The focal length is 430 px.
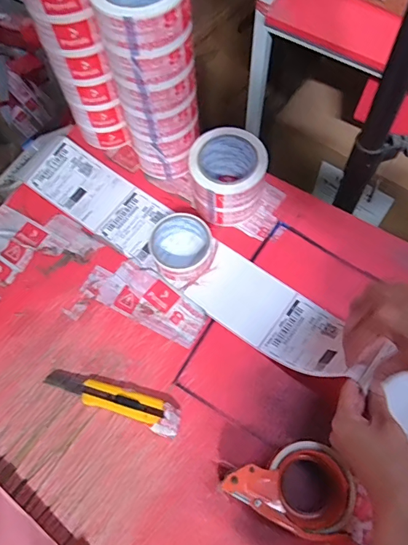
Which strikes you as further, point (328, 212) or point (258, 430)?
point (328, 212)

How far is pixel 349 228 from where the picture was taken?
2.100 feet

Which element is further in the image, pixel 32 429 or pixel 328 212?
pixel 328 212

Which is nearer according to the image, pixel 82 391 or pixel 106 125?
pixel 82 391

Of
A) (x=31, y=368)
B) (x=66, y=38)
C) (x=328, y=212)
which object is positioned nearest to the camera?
(x=66, y=38)

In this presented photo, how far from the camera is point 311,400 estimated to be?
21.79 inches

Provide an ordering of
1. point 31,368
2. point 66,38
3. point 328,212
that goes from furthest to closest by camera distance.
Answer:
1. point 328,212
2. point 31,368
3. point 66,38

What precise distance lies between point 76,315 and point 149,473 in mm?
235

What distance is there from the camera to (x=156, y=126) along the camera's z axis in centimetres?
57.2

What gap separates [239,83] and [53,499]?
51.31 inches

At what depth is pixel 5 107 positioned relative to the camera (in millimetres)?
1452

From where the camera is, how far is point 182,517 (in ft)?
1.675

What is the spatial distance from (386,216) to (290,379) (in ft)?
2.559

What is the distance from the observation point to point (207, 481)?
524 mm

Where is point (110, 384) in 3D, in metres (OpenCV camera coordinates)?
(-0.124, 0.149, 0.564)

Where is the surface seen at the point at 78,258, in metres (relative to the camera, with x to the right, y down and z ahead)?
(-0.190, -0.022, 0.643)

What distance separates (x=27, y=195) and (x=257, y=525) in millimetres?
579

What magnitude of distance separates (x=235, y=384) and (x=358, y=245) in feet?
0.893

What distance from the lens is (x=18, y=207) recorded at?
0.682 m

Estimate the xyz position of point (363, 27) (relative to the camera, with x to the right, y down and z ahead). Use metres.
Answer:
(0.300, -0.459, 0.800)

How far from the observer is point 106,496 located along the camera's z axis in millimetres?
524

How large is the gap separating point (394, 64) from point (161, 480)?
0.552 metres

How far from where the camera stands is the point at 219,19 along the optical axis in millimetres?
1204
